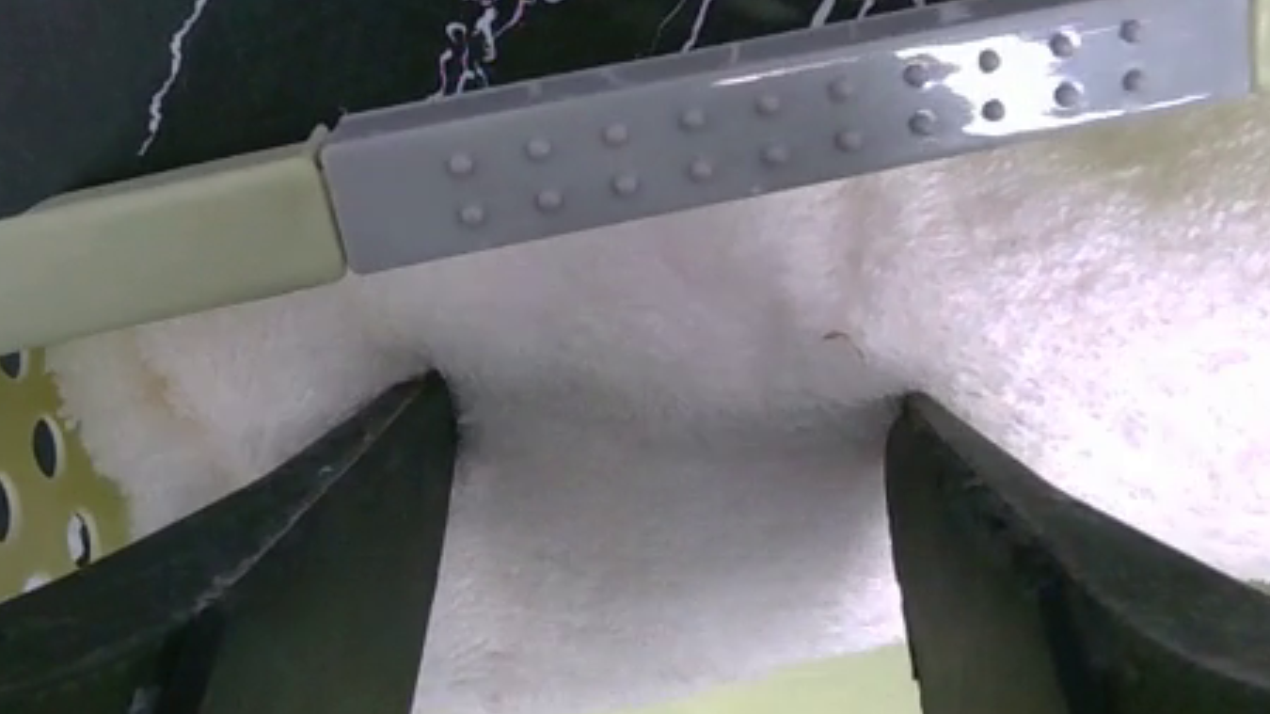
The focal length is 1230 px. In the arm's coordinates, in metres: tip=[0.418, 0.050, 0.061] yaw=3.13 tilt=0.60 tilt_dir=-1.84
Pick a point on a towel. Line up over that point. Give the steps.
Towel: pixel (1203, 294)
Spot straight below the gripper: (662, 405)
Offset right in the picture: about 0.062 m
Offset up in the picture: about 0.015 m
Picture right, in the arm's axes = (cos(yaw), sin(yaw)) = (cos(3.13), sin(3.13)) = (-1.000, 0.012)
Picture up, in the arm's axes = (-sin(yaw), cos(yaw)) = (-0.012, -1.000)
Move = offset right * picture right + offset up * picture up = 0.062 * (-1.000, 0.012) + 0.015 * (-0.012, -1.000) = (-0.062, -0.014) m
New position = tip + move = (0.418, 0.050) + (-0.062, -0.014) = (0.356, 0.036) m
Length of the move = sqrt((-0.062)^2 + (-0.014)^2) = 0.064 m
Lined up before the move (within 0.02 m)? 0.064 >= 0.02, so no
